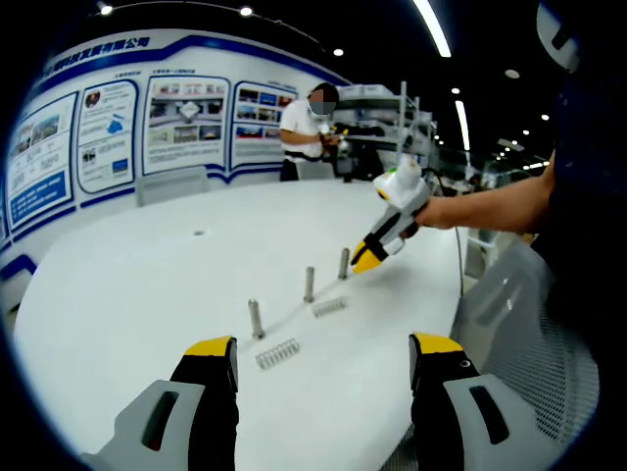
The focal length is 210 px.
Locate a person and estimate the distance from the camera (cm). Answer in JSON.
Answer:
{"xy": [309, 132], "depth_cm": 145.9}

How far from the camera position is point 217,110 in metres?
1.750

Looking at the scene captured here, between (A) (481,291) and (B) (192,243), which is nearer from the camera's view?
(A) (481,291)

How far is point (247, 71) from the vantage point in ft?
5.705

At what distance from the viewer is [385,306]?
0.316 metres

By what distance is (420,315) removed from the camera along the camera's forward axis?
0.968 feet

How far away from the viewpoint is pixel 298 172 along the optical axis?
5.146 feet

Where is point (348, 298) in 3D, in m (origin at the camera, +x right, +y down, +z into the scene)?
(0.049, 0.095, 0.330)

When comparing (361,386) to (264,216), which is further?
(264,216)

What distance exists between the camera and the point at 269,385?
7.09 inches

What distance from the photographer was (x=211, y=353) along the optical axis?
80mm

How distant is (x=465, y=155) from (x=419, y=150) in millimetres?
1826

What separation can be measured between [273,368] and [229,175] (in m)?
2.423

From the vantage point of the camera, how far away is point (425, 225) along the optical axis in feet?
1.020

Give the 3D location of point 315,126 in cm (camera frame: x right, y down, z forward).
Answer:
(-1.8, -90.6, 146.4)

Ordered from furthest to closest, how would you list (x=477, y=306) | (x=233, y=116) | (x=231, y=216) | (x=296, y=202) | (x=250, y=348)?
(x=233, y=116), (x=296, y=202), (x=231, y=216), (x=477, y=306), (x=250, y=348)

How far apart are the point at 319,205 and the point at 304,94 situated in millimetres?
2569

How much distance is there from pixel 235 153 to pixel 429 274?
240.1 centimetres
